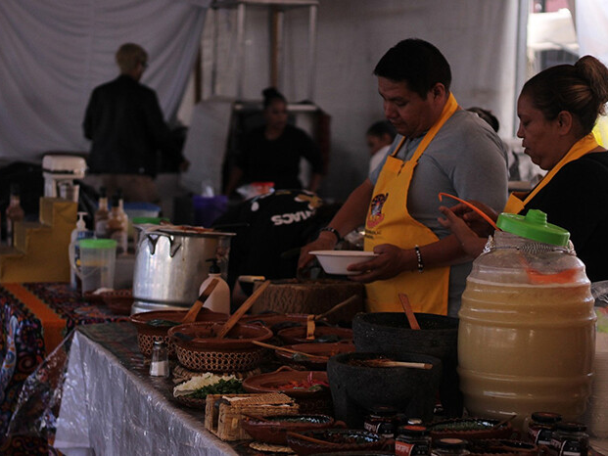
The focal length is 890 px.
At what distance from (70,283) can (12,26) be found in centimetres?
414

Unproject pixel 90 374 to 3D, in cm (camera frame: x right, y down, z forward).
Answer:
(-60, 41, 248)

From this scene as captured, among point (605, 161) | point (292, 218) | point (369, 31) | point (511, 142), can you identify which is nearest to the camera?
point (605, 161)

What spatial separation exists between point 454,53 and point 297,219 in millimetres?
3203

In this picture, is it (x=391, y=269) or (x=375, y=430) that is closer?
(x=375, y=430)

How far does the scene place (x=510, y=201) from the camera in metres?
2.26

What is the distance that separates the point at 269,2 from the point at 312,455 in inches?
258

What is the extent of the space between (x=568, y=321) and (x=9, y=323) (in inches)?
85.7

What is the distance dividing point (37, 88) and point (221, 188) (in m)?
1.72

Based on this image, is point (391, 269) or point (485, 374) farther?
point (391, 269)

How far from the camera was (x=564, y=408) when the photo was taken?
4.96 ft

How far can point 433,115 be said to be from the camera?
2.58 m

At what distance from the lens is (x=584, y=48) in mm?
3599

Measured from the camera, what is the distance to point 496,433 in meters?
1.41

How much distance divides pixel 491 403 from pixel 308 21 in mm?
7021

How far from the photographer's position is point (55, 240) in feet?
12.2

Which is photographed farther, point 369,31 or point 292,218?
point 369,31

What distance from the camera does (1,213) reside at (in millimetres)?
4869

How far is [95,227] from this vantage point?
12.4 feet

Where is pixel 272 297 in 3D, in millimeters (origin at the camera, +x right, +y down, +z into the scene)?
(-92, 205, 2612)

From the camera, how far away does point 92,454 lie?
8.29 ft

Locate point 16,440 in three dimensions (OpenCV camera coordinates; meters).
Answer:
(-0.93, 0.69, 2.85)

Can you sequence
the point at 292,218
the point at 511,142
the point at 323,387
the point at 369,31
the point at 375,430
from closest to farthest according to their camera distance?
the point at 375,430
the point at 323,387
the point at 292,218
the point at 511,142
the point at 369,31
